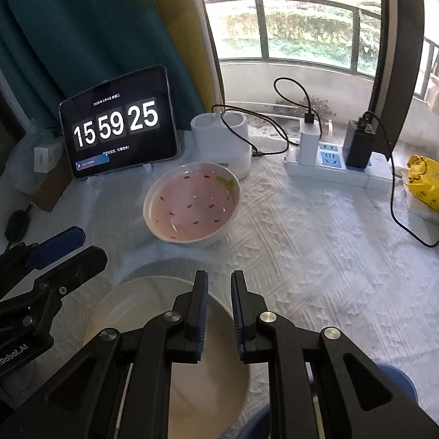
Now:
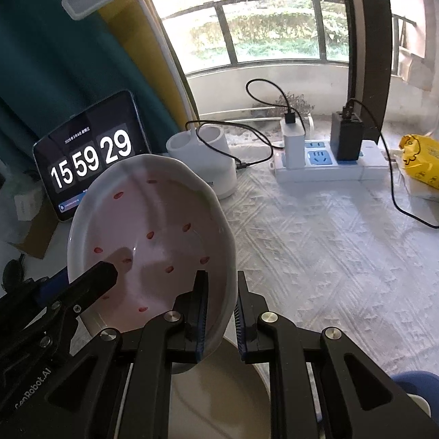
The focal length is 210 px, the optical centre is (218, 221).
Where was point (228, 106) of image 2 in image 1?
[254, 97]
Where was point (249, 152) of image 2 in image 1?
[267, 143]
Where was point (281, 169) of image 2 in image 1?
[293, 163]
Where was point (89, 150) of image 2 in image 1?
[116, 115]
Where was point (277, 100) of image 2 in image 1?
[301, 101]
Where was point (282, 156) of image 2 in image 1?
[296, 152]
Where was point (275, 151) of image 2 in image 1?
[290, 146]
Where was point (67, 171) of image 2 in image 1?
[90, 132]
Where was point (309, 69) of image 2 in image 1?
[337, 77]
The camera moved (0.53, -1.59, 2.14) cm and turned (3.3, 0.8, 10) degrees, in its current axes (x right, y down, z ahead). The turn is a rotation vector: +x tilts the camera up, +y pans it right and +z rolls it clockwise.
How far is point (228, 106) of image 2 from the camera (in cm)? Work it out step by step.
Same point in image 1: (254, 97)
Lens distortion: too large to triangulate
Depth ≈ 160.3 cm
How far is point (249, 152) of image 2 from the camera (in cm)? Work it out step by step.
Same point in image 1: (267, 143)
Lens distortion: too large to triangulate
Depth ≈ 34.4 cm
